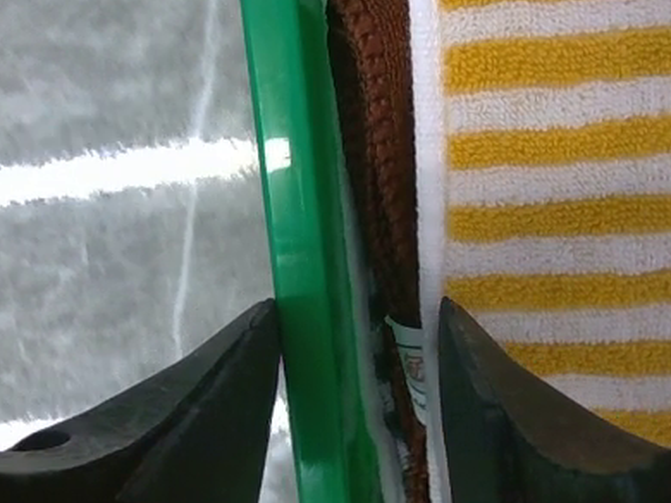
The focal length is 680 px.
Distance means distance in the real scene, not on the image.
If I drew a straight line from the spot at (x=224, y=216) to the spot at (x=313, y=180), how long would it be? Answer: roughly 6.9 centimeters
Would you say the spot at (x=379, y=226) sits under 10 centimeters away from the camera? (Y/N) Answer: N
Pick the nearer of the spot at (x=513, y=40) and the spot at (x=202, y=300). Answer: The spot at (x=513, y=40) is nearer.
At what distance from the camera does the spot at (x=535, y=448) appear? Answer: About 6.9 centimeters.
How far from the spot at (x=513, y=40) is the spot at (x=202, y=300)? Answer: Straight line: 11.9 centimeters.
